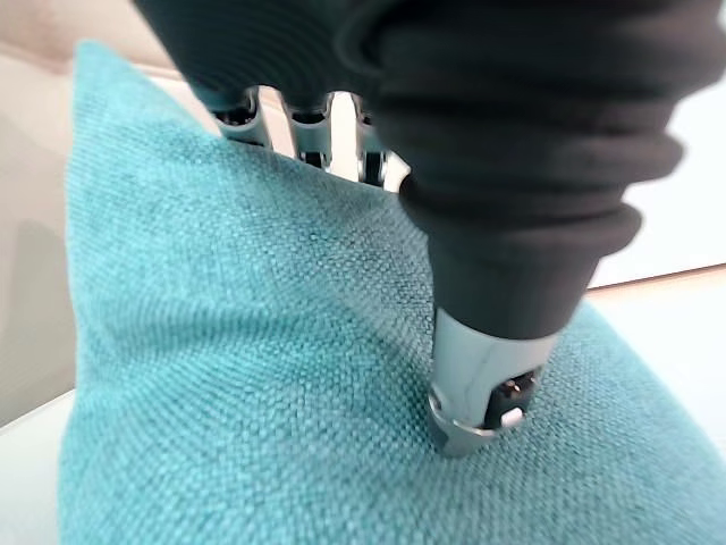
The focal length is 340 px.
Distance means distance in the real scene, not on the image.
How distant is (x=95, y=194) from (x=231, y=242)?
0.046 m

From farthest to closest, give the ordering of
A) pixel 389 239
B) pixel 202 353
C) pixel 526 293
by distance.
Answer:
pixel 389 239 → pixel 202 353 → pixel 526 293

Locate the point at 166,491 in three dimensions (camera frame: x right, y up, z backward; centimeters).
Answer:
(-4.1, -4.2, -6.9)

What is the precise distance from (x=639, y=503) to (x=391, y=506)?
0.262 feet

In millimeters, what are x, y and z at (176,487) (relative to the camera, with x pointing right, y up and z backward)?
(-39, -41, -69)

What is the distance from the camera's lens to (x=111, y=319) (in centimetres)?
9.4

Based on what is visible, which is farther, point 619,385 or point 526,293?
point 619,385

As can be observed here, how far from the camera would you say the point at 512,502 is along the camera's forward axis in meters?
0.090

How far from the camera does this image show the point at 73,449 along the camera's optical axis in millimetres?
85

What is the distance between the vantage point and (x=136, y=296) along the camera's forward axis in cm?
9.4

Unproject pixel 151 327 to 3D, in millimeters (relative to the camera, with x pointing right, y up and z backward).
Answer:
(-58, -12, -91)

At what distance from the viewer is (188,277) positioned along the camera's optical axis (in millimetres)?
96

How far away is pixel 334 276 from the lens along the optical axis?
10.4 centimetres

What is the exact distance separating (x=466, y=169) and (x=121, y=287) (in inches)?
3.77

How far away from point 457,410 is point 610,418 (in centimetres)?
7.1

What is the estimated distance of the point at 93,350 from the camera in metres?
0.095

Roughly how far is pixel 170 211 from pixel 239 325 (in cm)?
4.4

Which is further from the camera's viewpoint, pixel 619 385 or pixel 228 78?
pixel 619 385

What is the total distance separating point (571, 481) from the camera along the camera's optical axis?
9.9 cm

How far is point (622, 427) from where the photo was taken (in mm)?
117

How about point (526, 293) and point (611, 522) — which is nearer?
point (526, 293)

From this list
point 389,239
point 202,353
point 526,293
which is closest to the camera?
point 526,293

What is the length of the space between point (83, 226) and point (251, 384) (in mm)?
74
